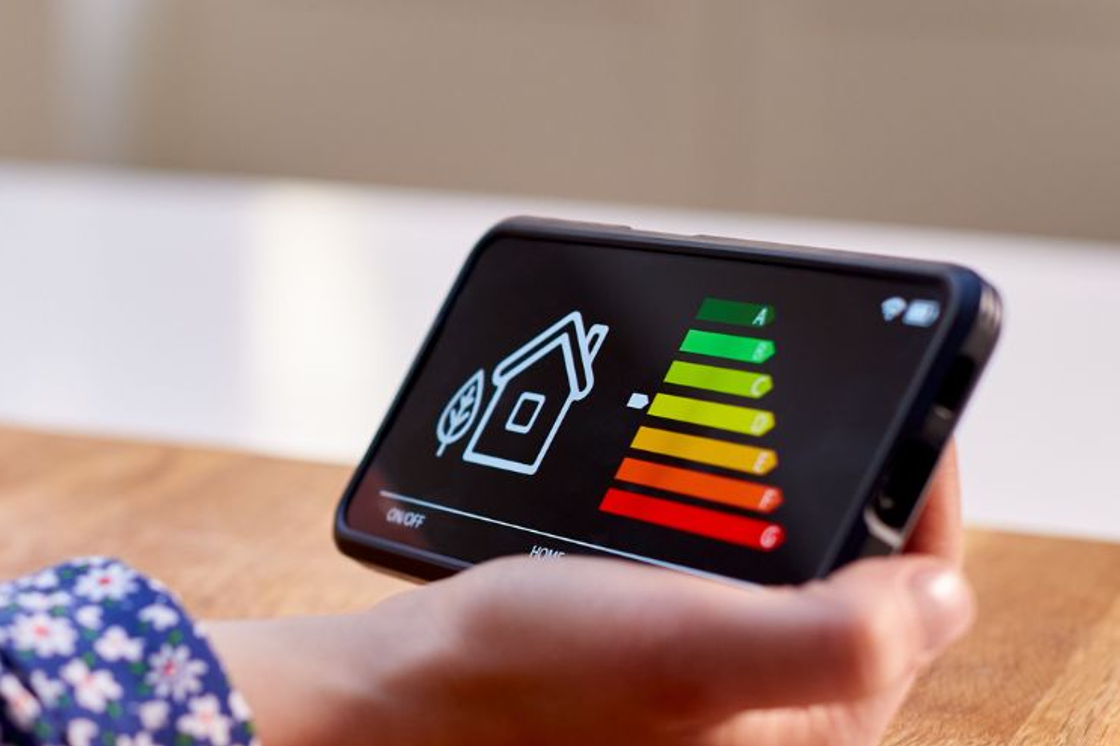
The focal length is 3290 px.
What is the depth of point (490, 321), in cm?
69.9
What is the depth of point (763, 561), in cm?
62.3
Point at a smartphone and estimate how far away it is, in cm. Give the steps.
Location: (671, 403)
Edges: (368, 449), (988, 357)
Apparent span = sqrt((988 - 368)^2 + (449 - 357)^2) = 627 px
Physical span: about 12.5 cm
Depth = focal length * physical span / apparent span = 3290 * 12.5 / 627 = 65.6 cm
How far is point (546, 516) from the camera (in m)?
0.662
